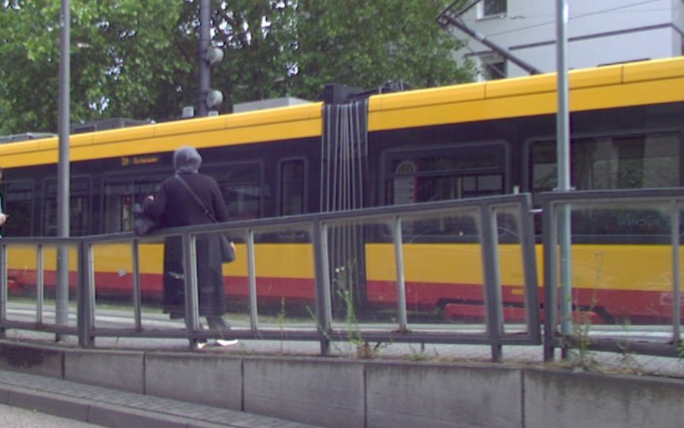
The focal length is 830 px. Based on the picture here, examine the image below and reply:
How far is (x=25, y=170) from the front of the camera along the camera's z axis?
649 inches

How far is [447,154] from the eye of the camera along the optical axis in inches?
455

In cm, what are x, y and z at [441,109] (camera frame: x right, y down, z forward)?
(131, -137, 1163)

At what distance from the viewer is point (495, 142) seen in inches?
440

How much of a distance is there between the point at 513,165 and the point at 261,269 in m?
5.77

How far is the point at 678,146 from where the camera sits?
12.4 metres

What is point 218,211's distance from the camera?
6.51 m

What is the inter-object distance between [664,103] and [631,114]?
0.36m

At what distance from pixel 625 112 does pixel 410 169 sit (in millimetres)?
4472

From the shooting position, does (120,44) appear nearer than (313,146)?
No

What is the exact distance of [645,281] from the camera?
33.7ft

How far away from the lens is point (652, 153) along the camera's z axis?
41.3 ft

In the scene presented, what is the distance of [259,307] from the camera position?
6.01 m

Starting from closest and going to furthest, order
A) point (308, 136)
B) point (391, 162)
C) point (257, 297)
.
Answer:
1. point (257, 297)
2. point (391, 162)
3. point (308, 136)

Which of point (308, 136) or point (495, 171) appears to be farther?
point (308, 136)

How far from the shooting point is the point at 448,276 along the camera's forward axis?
11484mm

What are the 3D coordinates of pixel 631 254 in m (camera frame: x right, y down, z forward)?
(3.27, 0.46, 10.30)

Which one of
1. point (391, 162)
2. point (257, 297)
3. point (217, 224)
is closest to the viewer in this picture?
point (257, 297)

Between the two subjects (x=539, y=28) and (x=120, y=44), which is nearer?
(x=120, y=44)

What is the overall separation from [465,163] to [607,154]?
2.18 m

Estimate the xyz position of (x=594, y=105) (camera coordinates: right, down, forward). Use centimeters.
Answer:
(296, -126, 1060)

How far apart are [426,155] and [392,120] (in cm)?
76

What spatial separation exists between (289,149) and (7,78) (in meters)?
20.0
